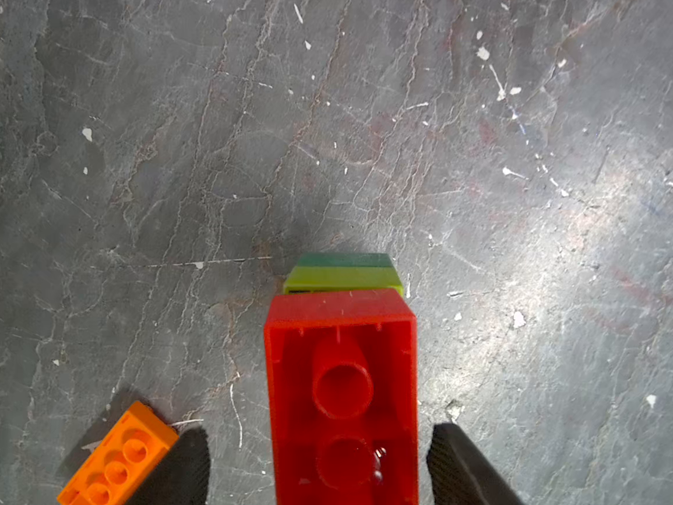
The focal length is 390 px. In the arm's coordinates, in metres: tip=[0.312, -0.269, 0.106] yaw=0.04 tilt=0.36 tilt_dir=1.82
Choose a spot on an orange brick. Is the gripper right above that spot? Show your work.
Orange brick: at (136, 445)
Spot straight below the gripper: (320, 454)
Gap right in the image ≈ -0.100 m
Gap up in the image ≈ -0.060 m (measured in the arm's xy plane; from this camera angle, the point appears above the landing spot)
Image right, in the arm's axes = (cos(yaw), sin(yaw)) = (cos(0.04), sin(0.04)) = (0.999, 0.040)
Image up, in the arm's axes = (-sin(yaw), cos(yaw)) = (-0.040, 0.999)
Move = gap right · image right + gap up · image up = -0.100 · (0.999, 0.040) + (-0.060) · (-0.040, 0.999) = (-0.098, -0.064) m
New position = tip + move = (0.312, -0.269) + (-0.098, -0.064) = (0.214, -0.333) m
Length of the move = √((-0.098)² + (-0.064)²) = 0.117 m
Lined up (within 0.02 m)? 0.117 ≥ 0.02, so no
